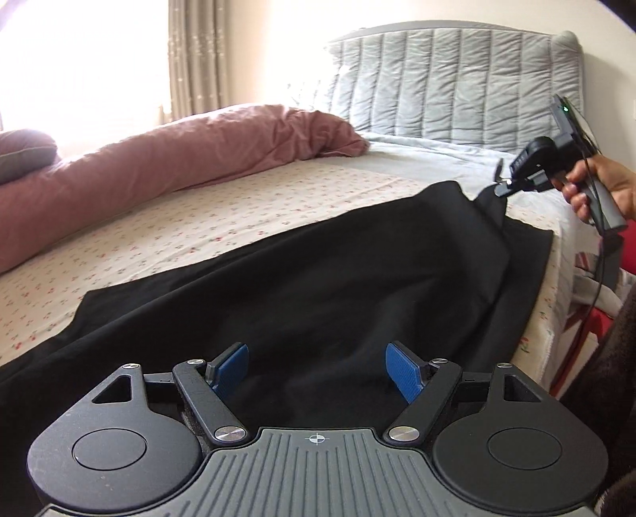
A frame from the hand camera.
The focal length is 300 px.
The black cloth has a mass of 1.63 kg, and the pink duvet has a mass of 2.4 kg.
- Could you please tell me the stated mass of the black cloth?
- 1.63 kg
- Tell me the distance from the viewpoint to the spot at pixel (260, 247). Roughly is fine. Write numbers in words.
- thirty-four centimetres
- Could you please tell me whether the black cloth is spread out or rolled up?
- Spread out
- Where along the depth axis is the spot at pixel (333, 75), counting from the camera? Roughly is fine. Write numbers in words.
- one hundred thirty-six centimetres
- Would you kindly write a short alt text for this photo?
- A hand-held gripper holds a corner of a black cloth lying across a bed with a rolled pink duvet.
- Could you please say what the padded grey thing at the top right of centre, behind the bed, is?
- A quilted headboard
- How far from the camera would you say the long pink duvet roll @ (179, 159) is? Roughly is fine. Write numbers in words.
- sixty-three centimetres
- the grey quilted headboard @ (457, 88) vs the point @ (199, 223), which is further away
- the grey quilted headboard
